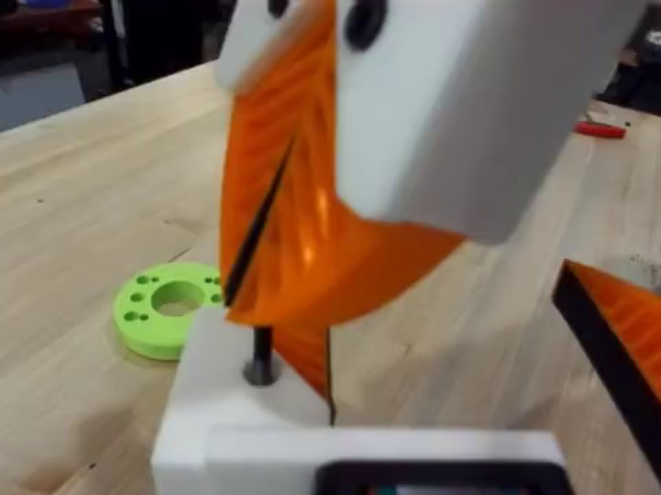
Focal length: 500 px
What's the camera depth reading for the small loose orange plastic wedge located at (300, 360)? 129 millimeters
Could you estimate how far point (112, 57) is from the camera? 1858 millimeters
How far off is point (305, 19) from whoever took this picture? 128 millimeters
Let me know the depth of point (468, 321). 410 millimeters
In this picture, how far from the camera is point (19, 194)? 489 millimeters
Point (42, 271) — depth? 406 millimeters
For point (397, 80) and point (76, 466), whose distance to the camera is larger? Point (76, 466)
